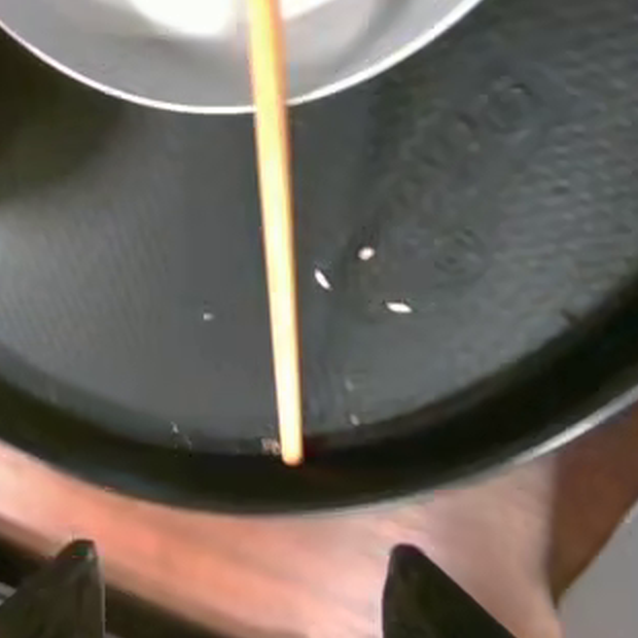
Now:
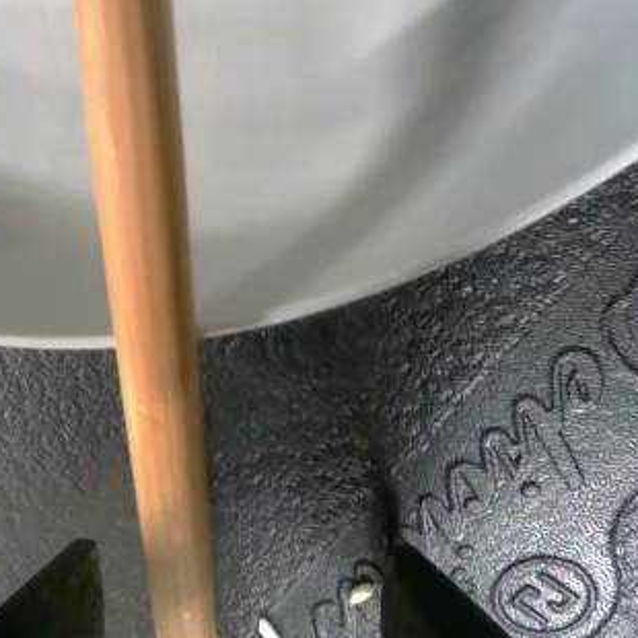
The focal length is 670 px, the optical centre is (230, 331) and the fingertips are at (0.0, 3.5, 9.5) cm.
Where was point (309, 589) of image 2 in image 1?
[342, 253]
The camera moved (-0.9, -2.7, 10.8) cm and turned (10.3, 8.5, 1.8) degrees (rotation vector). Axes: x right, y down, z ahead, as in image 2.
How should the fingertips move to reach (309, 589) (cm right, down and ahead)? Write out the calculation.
Match in image 1: (342, 253)
Lens distortion: small
Without the rotation = (342, 253) rotated by (-10.3, -8.5, -1.8) degrees = (240, 372)
Parallax in y = 372 - 589 = -217 px
Pixels from centre = 372 - 331 = 41 px
Depth = (focal length · move down - pixels from centre · move ahead) / parallax = (670 · (-2.7) - 41 · 10.8) / (-217) = (-1809 - 442.8) / (-217) = -2251.8 / (-217) = 10.4 cm
Right of the camera = (x - centre x) · depth / focal length = (309 - 230) · 10.4 / 670 = 1.2 cm
Down from the camera = (y - centre y) · depth / focal length = (589 - 331) · 10.4 / 670 = 4.0 cm
From the fingertips = (right, down, depth) - fingertips = (1.2, 4.0, 10.4) - (0.0, 3.5, 9.5) = (1.2, 0.5, 0.9) cm
Would closing now pinch that exact spot? maybe
